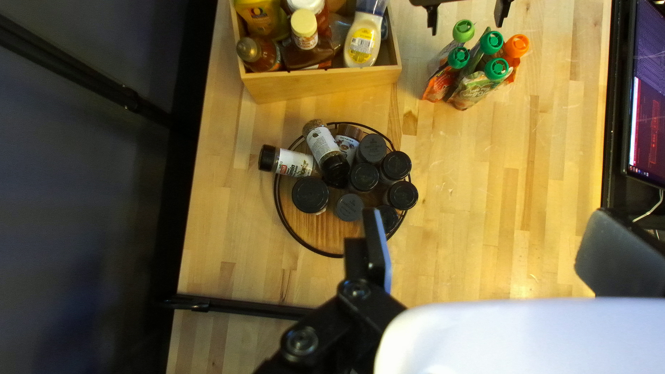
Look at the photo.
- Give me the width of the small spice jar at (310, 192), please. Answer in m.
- 0.054 metres
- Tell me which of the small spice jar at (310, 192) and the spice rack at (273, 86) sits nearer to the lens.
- the small spice jar
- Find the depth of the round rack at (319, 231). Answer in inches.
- 26.1 inches
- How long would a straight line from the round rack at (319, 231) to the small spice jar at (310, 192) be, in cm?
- 15.0 centimetres
